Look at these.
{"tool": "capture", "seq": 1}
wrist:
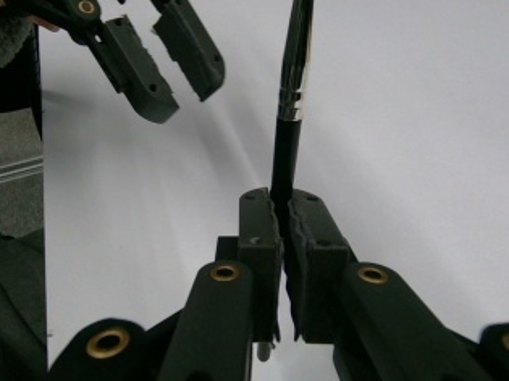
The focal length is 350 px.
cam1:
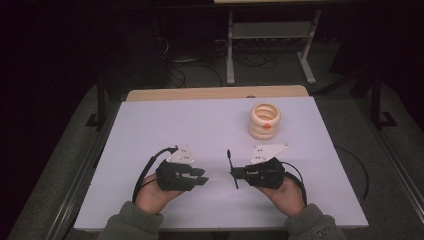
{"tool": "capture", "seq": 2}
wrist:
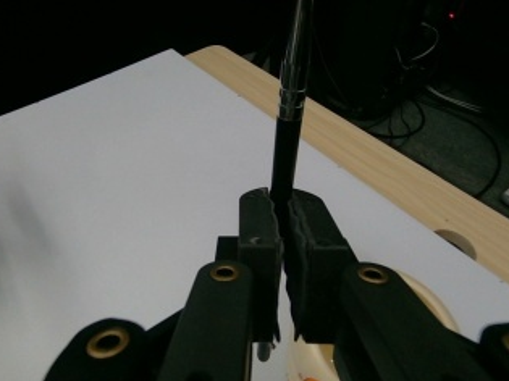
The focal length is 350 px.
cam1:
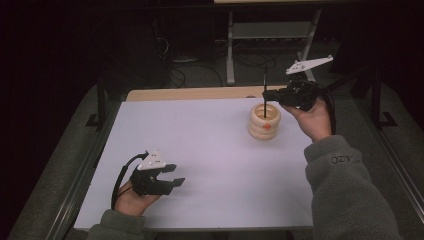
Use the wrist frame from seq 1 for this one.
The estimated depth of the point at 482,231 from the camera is 20.6 centimetres.
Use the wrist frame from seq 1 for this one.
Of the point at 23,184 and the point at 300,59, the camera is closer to the point at 300,59.
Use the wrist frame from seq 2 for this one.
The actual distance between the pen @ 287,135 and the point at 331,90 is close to 157.6 centimetres.
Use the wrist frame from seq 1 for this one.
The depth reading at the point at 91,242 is 21.2 centimetres.
